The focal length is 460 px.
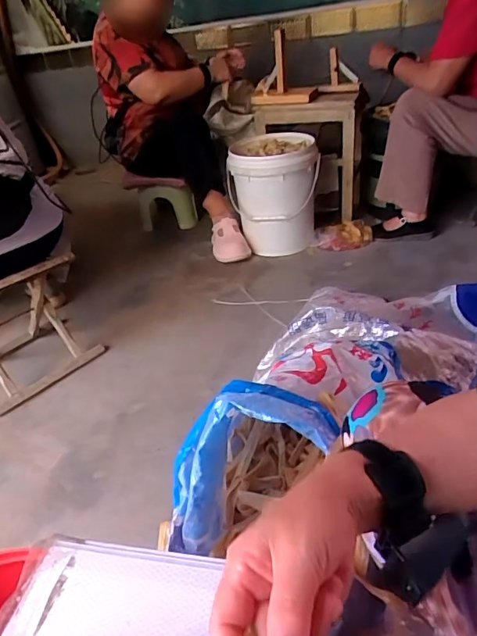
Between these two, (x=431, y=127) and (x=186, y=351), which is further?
(x=431, y=127)

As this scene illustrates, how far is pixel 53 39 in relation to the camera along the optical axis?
227.6 cm

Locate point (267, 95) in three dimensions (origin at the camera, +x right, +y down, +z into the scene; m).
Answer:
(0.103, -0.780, 1.623)

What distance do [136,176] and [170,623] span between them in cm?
164.3

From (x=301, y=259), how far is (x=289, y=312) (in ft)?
1.050

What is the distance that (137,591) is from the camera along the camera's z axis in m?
0.382

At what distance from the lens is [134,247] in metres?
1.854

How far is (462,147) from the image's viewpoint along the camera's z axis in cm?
142.7

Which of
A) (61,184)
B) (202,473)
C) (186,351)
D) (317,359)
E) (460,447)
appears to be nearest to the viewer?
(460,447)

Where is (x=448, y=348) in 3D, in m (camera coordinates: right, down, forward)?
(0.407, 0.060, 0.898)

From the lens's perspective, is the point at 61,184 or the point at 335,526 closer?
the point at 335,526

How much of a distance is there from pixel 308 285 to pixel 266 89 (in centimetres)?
74.3

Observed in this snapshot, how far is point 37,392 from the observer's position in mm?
1149

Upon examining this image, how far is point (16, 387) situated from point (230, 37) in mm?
1990

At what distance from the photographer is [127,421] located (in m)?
1.039

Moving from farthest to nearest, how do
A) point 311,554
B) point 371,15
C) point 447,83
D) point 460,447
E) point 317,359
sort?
point 371,15 → point 447,83 → point 317,359 → point 460,447 → point 311,554

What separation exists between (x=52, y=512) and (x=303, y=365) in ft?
1.873

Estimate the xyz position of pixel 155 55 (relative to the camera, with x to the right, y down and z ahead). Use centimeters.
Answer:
(-26.6, -83.9, 147.7)

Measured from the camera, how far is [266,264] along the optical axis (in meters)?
1.578

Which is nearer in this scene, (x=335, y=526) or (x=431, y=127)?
(x=335, y=526)

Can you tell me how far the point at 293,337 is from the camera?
1000 millimetres

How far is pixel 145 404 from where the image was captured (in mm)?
1079

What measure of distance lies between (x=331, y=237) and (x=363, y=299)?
0.563 meters
